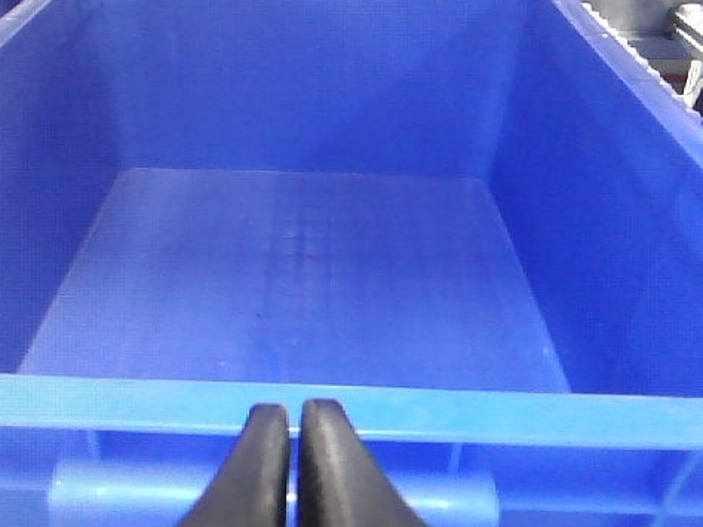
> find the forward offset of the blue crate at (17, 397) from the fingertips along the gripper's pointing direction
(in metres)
Around 0.049 m forward.
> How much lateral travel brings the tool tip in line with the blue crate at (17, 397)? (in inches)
Estimate: 2.6 in left.
